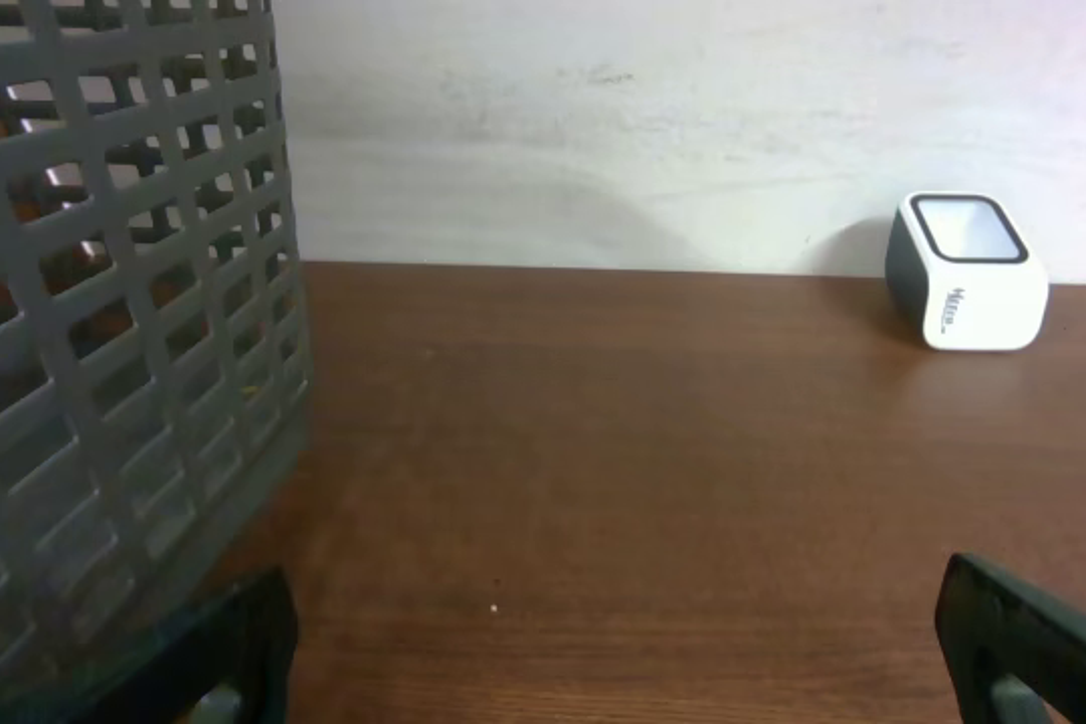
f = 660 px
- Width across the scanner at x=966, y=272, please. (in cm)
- It measures about 12 centimetres.
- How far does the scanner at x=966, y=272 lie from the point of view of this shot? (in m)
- 0.48 metres or so.
